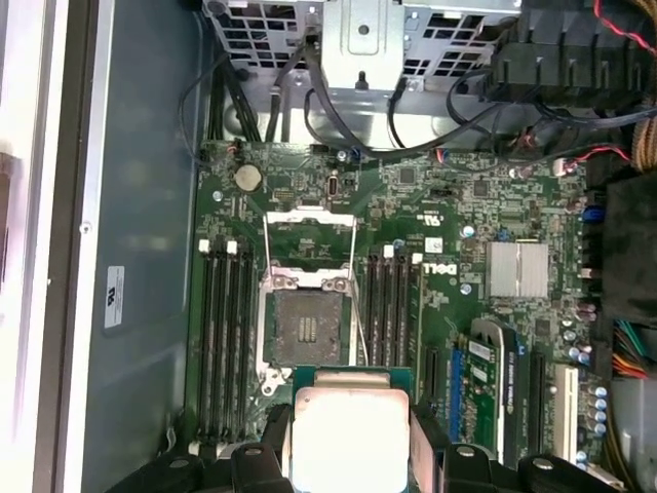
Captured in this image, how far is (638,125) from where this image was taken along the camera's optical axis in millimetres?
255

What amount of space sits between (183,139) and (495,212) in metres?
0.240

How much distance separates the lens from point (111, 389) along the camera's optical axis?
0.668 ft

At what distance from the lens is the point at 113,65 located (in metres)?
0.190

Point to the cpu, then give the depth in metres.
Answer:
[349, 432], 0.149 metres

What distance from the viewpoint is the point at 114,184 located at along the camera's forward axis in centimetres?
19.3

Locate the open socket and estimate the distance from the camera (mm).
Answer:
(307, 324), 310 mm

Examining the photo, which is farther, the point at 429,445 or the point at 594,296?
the point at 594,296

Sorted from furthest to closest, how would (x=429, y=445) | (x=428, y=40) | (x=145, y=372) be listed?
(x=428, y=40) → (x=145, y=372) → (x=429, y=445)

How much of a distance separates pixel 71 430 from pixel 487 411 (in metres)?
0.223

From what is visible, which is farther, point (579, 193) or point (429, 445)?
point (579, 193)

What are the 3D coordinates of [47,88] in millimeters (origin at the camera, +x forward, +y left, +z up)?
(338, 235, 137)

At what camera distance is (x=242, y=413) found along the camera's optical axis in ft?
1.009

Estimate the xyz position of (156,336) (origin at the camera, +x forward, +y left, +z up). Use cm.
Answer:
(25.8, 10.9, -5.4)

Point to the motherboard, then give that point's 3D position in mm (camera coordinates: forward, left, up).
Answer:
(452, 298), at (315, -97, -36)

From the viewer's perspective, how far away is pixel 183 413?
0.306 metres

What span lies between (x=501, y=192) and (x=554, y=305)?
0.318 ft

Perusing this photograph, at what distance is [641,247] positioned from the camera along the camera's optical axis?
25.8cm

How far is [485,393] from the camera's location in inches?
10.08
